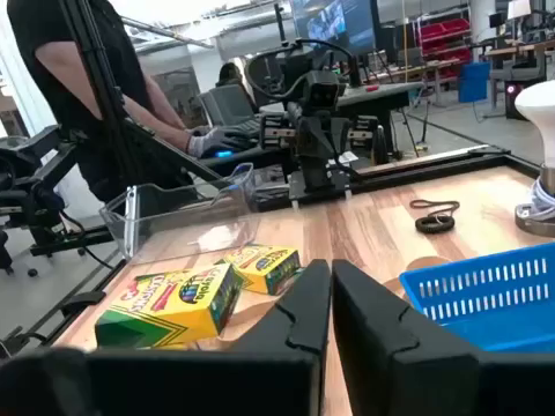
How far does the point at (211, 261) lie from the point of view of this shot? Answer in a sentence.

Judging by eye, the point at (211, 261) is 60.9cm from the camera.

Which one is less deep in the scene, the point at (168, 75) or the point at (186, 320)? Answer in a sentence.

When the point at (168, 75) and the point at (186, 320) are compared by distance to the camera, the closer is the point at (186, 320).

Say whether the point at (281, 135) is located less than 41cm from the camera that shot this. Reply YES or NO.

NO

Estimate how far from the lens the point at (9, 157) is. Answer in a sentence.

In this image, the depth of the point at (9, 157) is roughly 81.0cm.

